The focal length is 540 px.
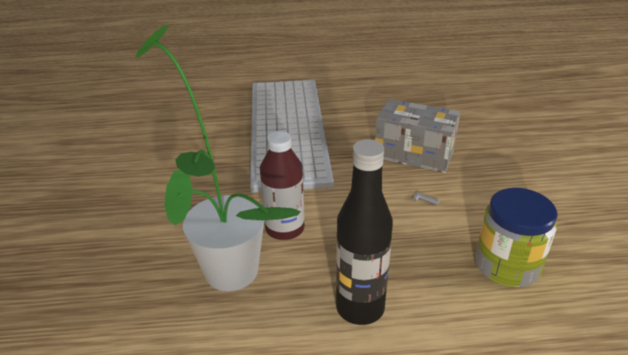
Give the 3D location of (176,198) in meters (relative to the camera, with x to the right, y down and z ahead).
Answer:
(-0.149, 0.023, 0.587)

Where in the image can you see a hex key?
(425, 198)

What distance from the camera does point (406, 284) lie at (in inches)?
27.04

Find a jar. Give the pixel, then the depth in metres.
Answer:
[516, 237], 0.631 metres

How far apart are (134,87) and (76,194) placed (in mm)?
367

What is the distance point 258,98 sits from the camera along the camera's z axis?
3.470 feet

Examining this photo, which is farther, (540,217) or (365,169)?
(540,217)

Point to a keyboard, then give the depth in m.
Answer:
(295, 119), 0.991 m

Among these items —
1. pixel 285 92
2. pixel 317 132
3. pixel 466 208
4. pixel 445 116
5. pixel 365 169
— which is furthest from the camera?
pixel 285 92

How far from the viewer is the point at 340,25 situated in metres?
1.411

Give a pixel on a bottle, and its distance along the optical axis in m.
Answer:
[282,186], 0.700 m

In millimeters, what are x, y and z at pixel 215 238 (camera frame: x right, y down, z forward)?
(-116, 72, 631)

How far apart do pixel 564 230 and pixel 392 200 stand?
24.5 cm

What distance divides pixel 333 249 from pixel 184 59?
715 millimetres

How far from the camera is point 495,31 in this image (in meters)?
1.361

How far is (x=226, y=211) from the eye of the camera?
0.636 meters

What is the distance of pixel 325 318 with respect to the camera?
64.6cm

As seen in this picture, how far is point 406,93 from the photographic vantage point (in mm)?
1101

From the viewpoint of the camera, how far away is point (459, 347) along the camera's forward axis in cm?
61.0

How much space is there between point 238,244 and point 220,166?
30.4cm

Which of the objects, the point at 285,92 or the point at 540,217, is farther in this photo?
the point at 285,92
